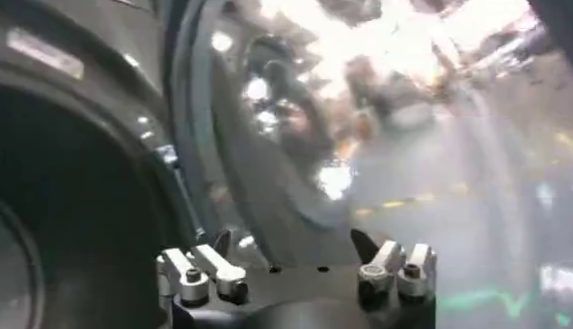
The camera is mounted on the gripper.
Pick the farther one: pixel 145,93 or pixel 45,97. My answer is pixel 145,93.
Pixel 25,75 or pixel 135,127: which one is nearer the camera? Pixel 25,75, by the look of it.
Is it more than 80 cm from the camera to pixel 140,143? No
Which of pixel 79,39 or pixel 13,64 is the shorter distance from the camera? Pixel 13,64 is closer.
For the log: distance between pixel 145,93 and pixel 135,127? Roughly 5.5 cm in a straight line.
